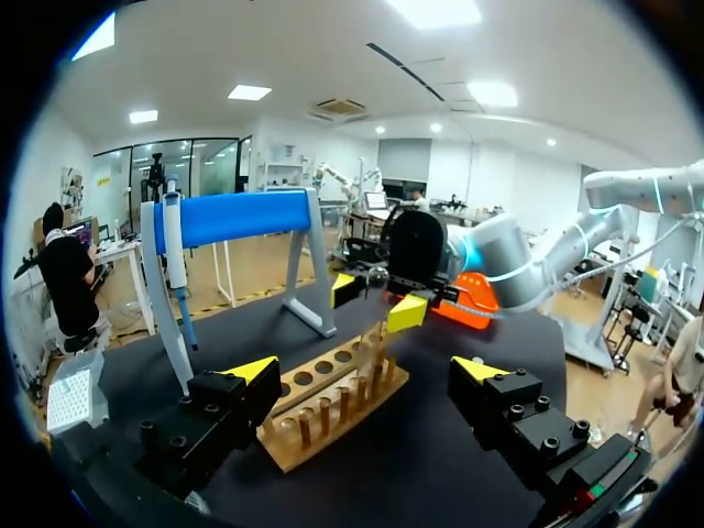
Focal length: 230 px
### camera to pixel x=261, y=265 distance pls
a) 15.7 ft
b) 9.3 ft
b)

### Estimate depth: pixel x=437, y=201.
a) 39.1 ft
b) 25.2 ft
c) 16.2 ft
c)

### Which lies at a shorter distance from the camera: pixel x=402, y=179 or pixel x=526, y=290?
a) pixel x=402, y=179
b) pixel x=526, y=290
b)

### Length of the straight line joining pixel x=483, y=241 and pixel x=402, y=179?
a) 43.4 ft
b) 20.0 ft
b)

